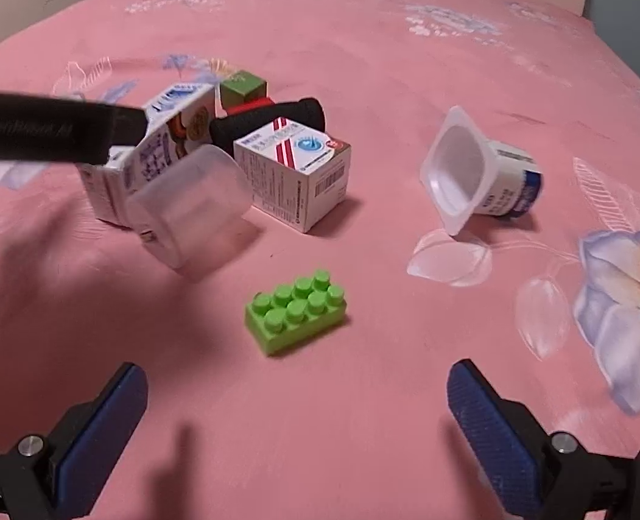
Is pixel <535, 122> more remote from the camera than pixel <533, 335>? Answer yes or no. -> yes
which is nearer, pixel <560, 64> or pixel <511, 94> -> pixel <511, 94>
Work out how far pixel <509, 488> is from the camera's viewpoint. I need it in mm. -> approx. 68 mm
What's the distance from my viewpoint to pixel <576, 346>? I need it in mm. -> approx. 174 mm
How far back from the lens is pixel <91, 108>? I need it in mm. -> approx. 89 mm
